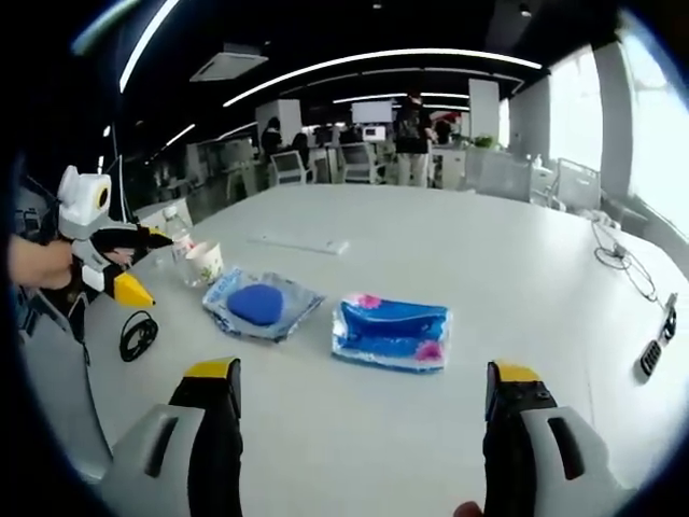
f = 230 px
- Do you think the table at pixel <517, 280> or pixel <243, 400> is closer to the camera?
- It looks like pixel <243, 400> is nearer.
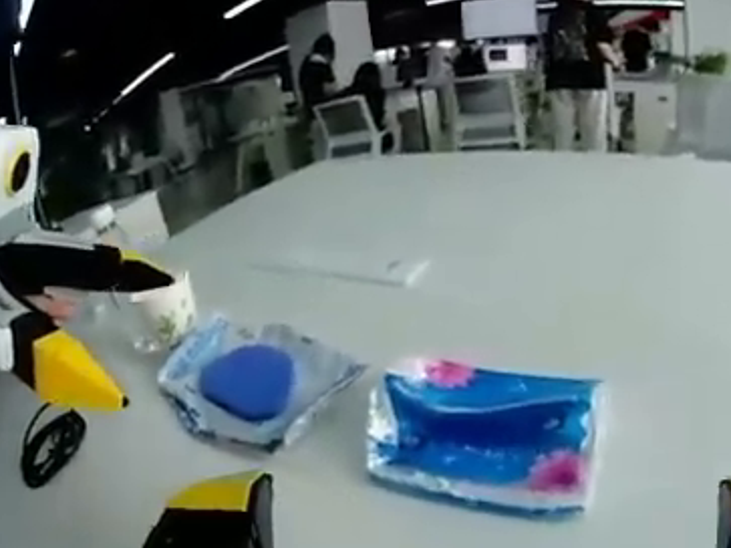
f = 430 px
- Do you think the long white power strip at pixel <343, 270> or the paper cup at pixel <162, 311> is closer to the camera?
- It looks like the paper cup is nearer.
